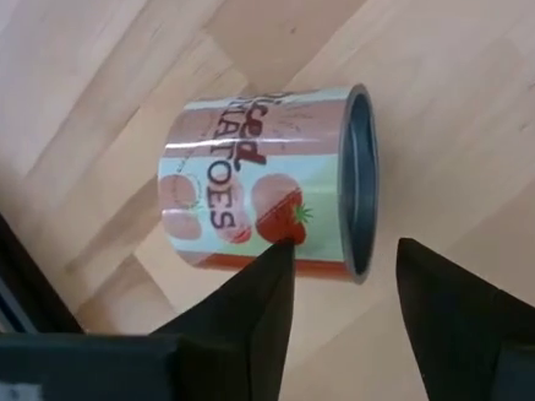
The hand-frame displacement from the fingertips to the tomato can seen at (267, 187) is 2.1 centimeters to the left, 1.7 centimeters up and 0.6 centimeters forward.
